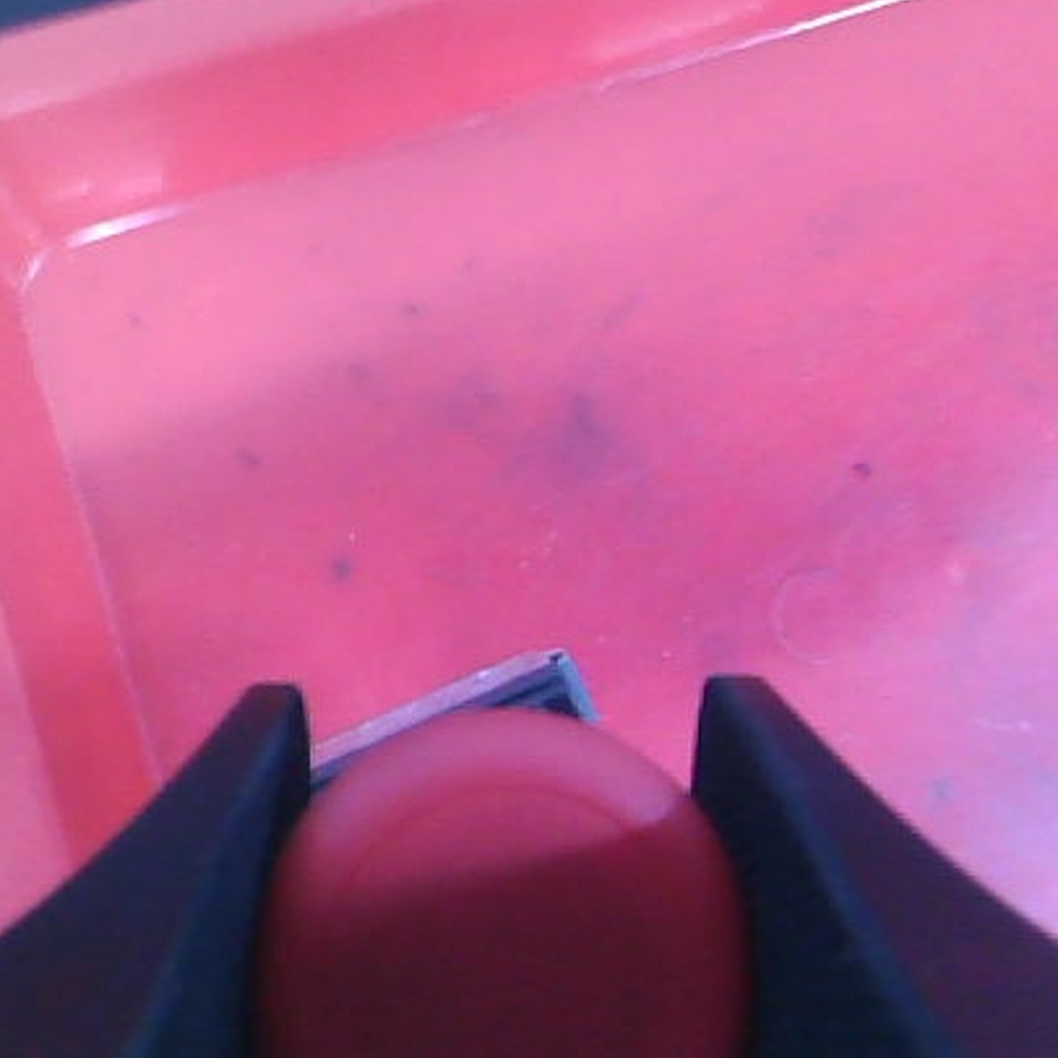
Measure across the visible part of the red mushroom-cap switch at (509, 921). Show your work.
Actual size ≈ 2.9 cm
Edge pixels: (267, 921), (741, 921)
Size in the image = 741 − 267 = 474 px
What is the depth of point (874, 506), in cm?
23.9
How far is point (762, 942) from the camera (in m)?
0.077
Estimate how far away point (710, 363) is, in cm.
24.4
